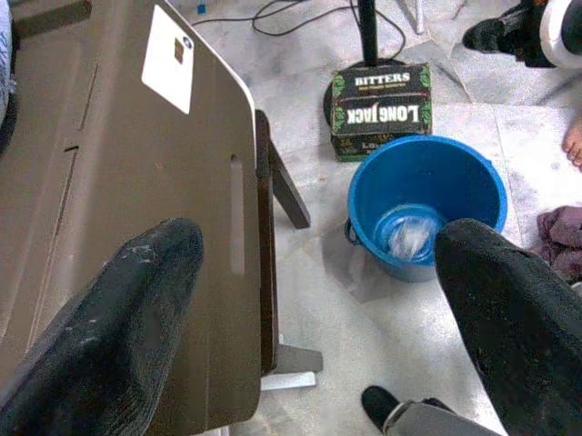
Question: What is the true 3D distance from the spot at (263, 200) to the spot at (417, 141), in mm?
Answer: 370 mm

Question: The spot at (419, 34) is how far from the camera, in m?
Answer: 1.09 m

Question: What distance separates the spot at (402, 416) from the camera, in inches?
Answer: 17 in

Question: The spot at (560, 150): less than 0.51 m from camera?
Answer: no

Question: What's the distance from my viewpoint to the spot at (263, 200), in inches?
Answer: 20 in

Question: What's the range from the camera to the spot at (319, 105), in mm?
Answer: 1060 mm

